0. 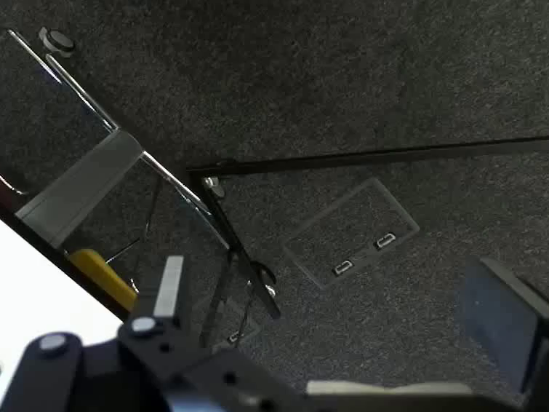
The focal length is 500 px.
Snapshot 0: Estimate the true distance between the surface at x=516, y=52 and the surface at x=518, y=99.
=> 0.11 metres
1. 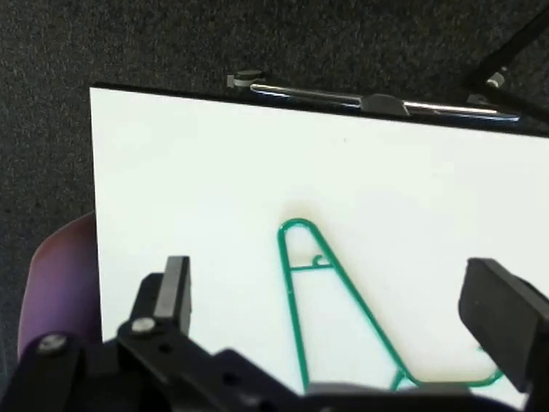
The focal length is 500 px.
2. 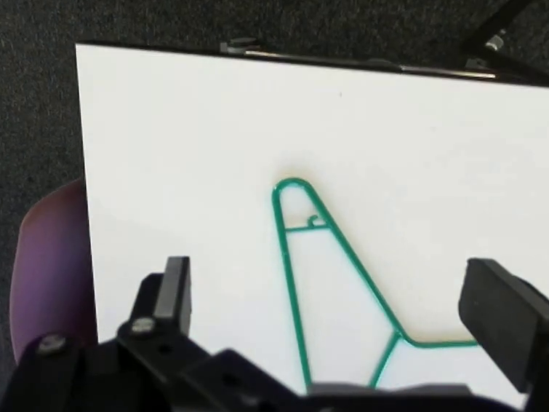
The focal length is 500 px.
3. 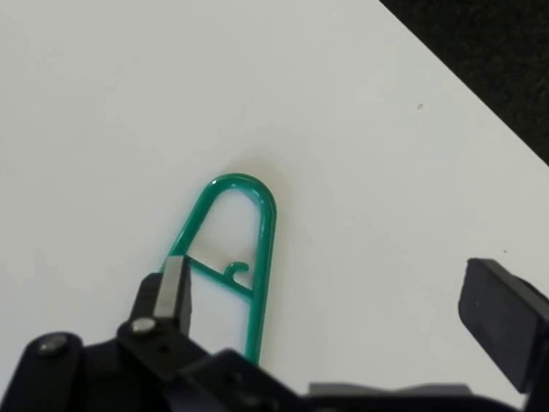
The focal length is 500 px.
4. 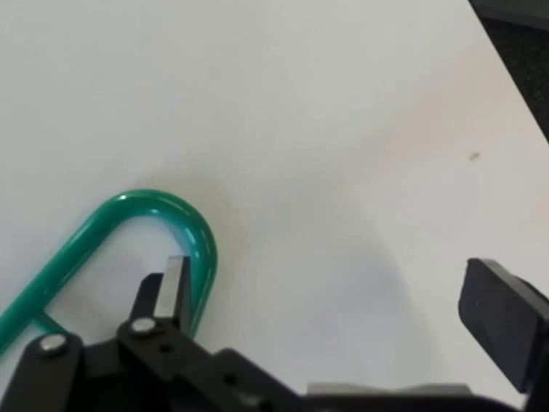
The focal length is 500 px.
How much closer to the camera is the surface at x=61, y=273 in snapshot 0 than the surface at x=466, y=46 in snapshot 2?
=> 0.37 metres
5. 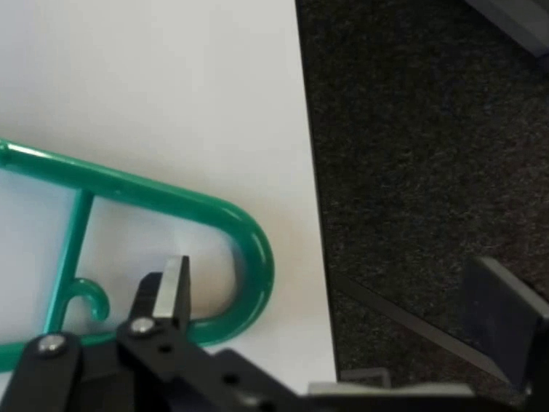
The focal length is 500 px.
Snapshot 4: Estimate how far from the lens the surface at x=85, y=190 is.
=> 0.16 metres
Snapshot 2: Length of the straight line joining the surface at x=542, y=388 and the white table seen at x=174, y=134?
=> 0.47 metres
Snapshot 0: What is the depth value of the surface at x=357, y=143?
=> 1.34 metres
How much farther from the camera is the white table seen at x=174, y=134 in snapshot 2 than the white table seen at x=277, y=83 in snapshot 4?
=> 0.35 metres
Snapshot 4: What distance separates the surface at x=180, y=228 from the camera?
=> 0.16 metres
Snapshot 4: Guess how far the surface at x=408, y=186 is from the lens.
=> 0.18 metres
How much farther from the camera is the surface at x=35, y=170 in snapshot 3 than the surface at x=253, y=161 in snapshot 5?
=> 0.14 metres
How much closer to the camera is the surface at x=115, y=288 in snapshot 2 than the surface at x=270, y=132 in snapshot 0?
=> 0.73 metres
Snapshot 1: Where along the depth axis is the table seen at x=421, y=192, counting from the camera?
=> 0.52 metres
